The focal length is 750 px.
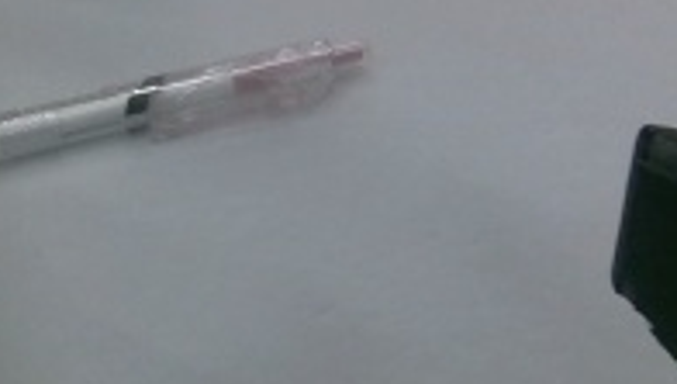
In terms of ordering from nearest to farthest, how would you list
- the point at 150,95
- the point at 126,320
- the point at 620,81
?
the point at 126,320 < the point at 150,95 < the point at 620,81

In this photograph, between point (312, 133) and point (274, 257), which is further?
point (312, 133)

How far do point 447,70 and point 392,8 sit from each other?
0.029 meters

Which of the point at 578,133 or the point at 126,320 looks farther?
the point at 578,133

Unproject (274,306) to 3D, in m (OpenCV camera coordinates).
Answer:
(-0.013, 0.023, 0.156)

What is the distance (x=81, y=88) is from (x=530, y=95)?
11.7 cm

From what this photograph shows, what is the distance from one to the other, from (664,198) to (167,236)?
103 mm

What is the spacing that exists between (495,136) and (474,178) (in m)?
0.015

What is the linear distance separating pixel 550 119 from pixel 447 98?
2.5cm

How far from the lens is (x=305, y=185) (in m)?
0.176

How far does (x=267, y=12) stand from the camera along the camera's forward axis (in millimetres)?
215

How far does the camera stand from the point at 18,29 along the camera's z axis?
0.201 meters

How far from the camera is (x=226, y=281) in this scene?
158 mm

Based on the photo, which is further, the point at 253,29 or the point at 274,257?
the point at 253,29

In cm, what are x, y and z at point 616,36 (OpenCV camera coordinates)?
(7.6, -4.4, 22.2)

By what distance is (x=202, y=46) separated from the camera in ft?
0.667

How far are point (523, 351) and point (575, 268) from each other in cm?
2.5

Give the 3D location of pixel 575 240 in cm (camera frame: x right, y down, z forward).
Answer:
(5.0, 1.0, 17.5)

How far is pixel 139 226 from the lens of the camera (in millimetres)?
164

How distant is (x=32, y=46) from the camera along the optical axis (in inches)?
7.74

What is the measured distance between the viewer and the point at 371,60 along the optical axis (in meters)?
0.206

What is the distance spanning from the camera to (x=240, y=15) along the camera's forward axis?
21.3 cm

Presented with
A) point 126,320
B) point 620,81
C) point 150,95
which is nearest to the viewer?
point 126,320
